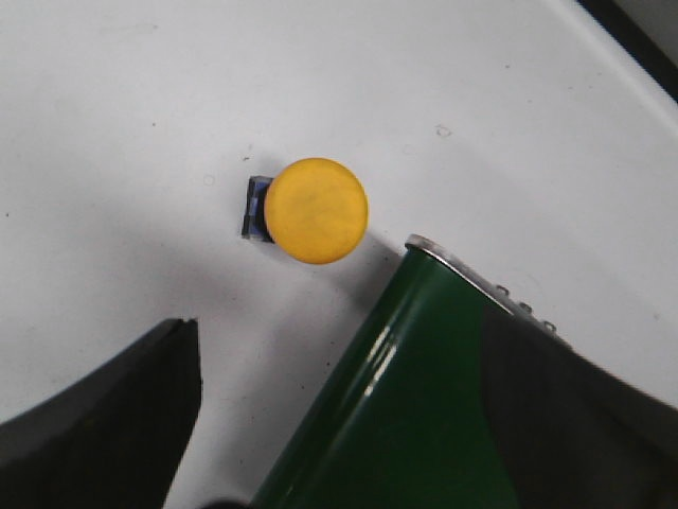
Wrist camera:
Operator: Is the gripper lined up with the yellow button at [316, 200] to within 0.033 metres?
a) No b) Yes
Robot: b
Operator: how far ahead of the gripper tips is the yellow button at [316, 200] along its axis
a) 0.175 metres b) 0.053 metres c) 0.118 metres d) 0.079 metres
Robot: d
